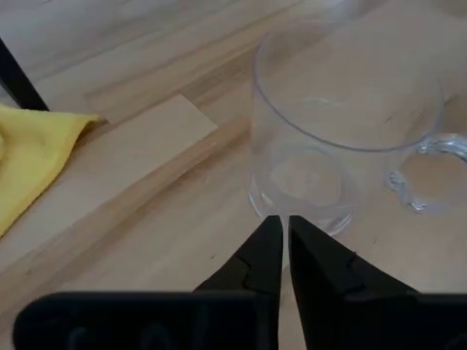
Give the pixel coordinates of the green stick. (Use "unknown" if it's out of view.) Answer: unknown
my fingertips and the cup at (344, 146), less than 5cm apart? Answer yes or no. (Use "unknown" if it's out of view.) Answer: no
